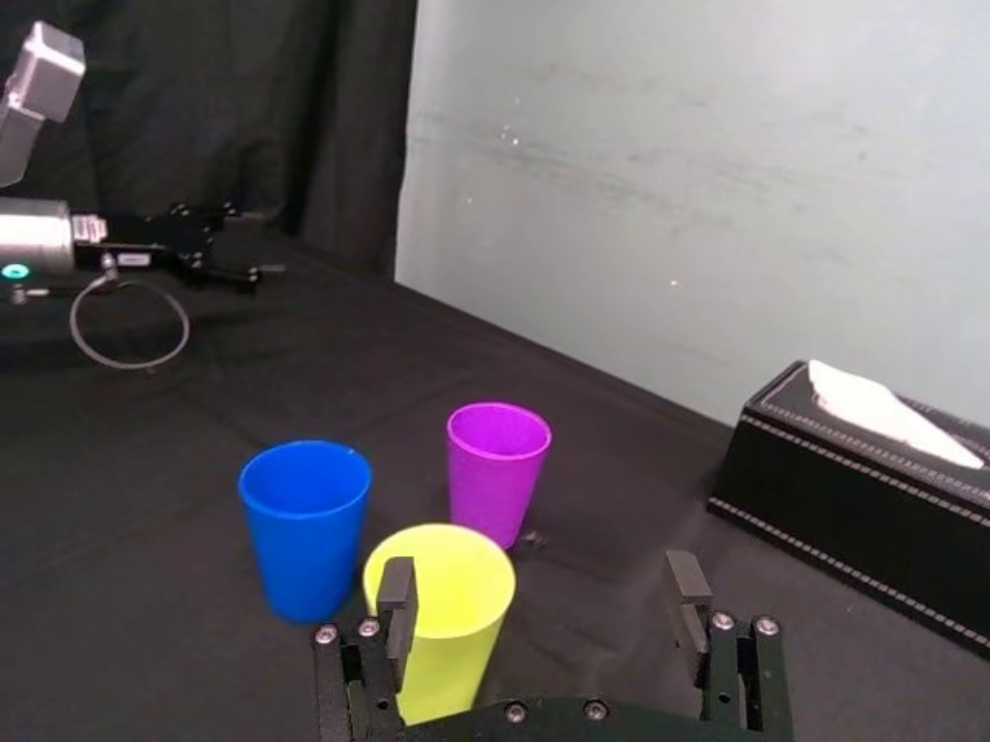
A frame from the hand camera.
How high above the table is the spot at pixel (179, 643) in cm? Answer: 0 centimeters
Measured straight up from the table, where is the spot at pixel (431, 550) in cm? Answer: 7 centimeters
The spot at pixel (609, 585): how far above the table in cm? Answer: 0 centimeters
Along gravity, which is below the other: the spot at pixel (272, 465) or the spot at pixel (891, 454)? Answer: the spot at pixel (272, 465)
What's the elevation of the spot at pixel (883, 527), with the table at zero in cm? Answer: 5 centimeters
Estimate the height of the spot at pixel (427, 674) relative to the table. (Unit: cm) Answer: 6 centimeters
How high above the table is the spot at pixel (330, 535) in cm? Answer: 7 centimeters
